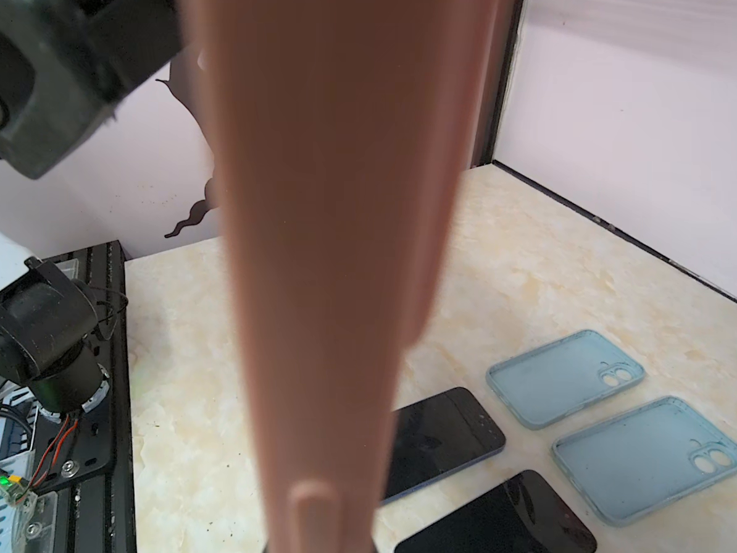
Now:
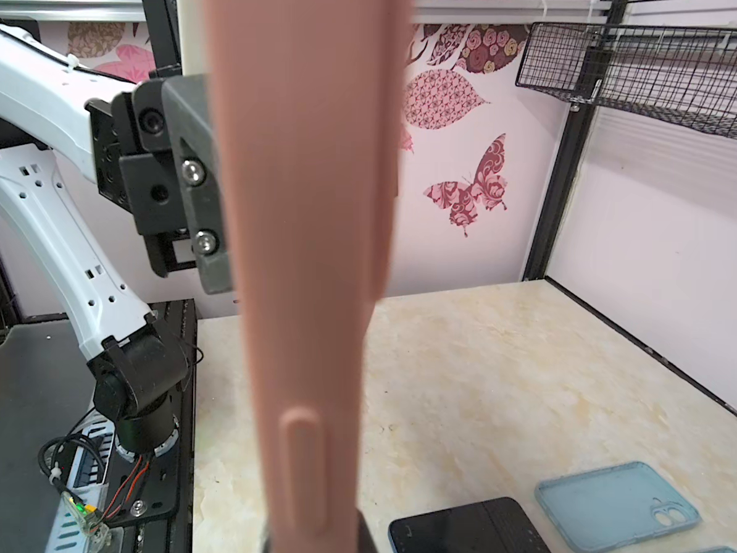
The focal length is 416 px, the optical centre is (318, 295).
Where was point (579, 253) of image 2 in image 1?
[526, 129]
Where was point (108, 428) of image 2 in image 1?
[30, 392]
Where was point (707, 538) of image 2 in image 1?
[652, 391]
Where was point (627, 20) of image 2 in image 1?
out of view
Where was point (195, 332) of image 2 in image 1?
[123, 276]
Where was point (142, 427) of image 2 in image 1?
[61, 384]
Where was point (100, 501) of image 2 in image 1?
[27, 469]
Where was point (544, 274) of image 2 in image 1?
[491, 158]
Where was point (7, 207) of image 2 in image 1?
out of view
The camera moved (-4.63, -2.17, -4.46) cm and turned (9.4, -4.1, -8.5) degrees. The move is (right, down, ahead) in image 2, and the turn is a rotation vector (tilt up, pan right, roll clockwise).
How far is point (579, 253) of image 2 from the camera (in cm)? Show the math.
Same point in image 1: (526, 129)
Lens distortion: small, but non-square pixels can throw off triangulation
Depth by eye ≈ 82.3 cm
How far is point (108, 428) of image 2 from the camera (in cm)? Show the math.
Same point in image 1: (30, 392)
Lens distortion: small, but non-square pixels can throw off triangulation
Depth by eye ≈ 51.4 cm
